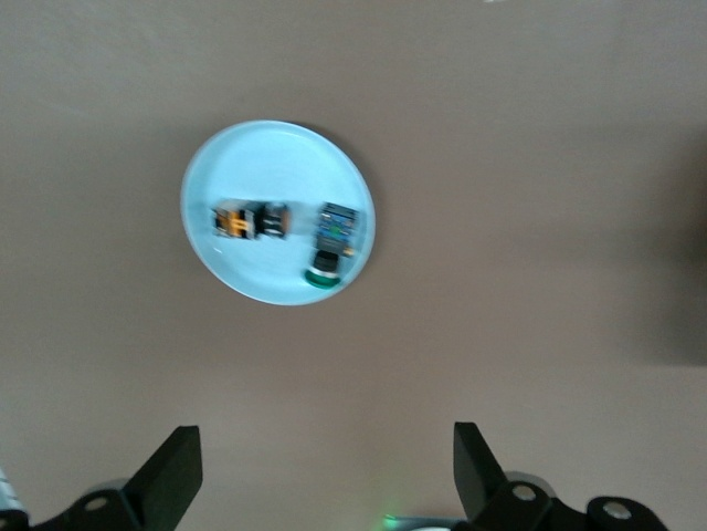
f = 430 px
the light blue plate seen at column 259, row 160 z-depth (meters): 0.402
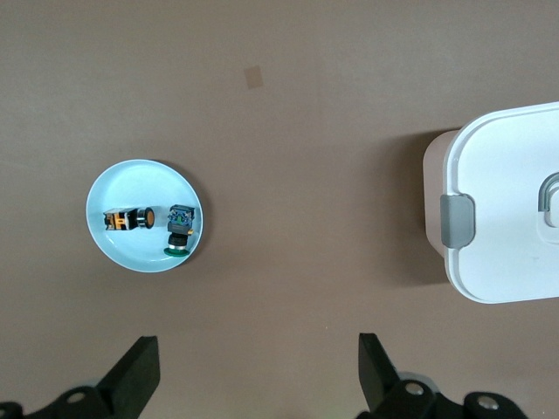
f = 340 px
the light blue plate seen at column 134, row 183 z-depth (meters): 0.536
